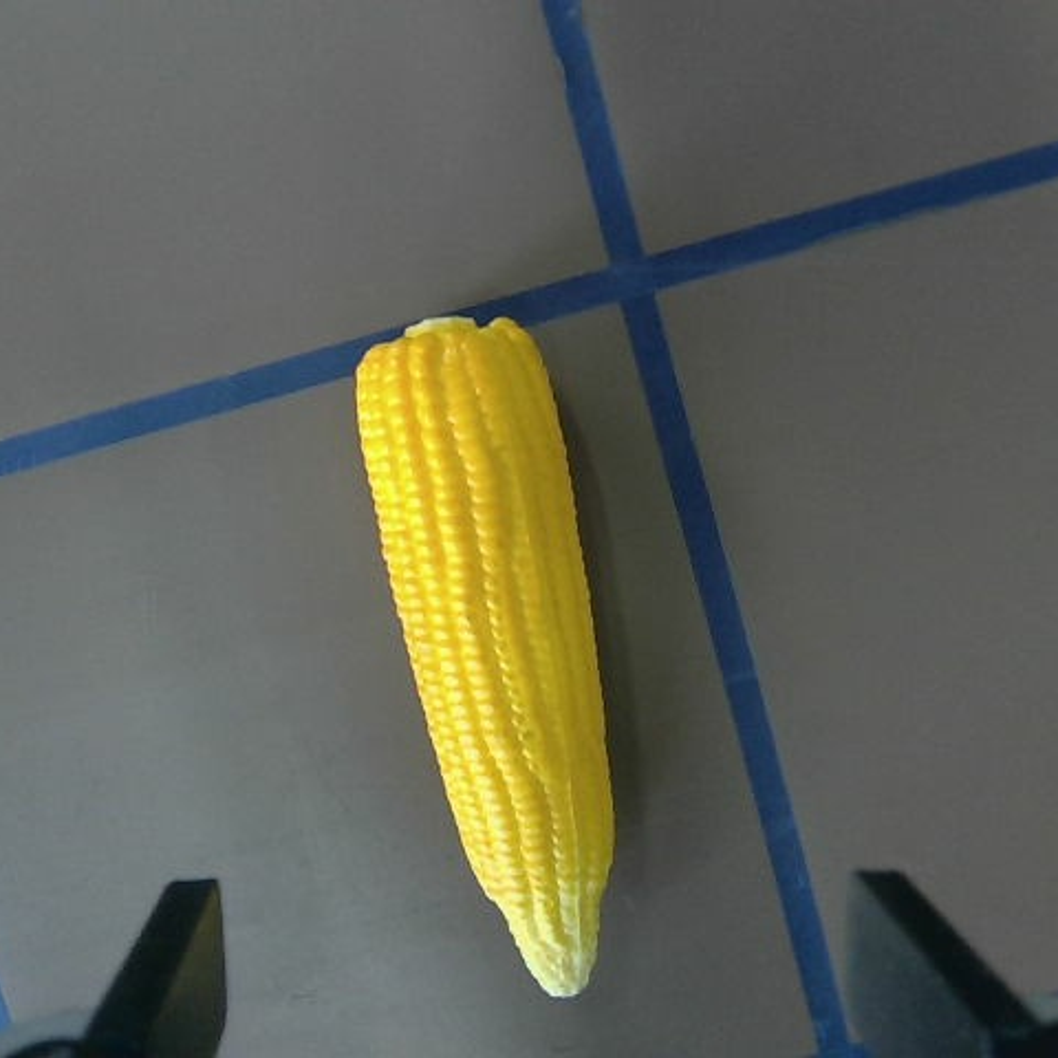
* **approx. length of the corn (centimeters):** 18.2
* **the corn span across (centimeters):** 4.7
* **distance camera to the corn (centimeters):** 24.6
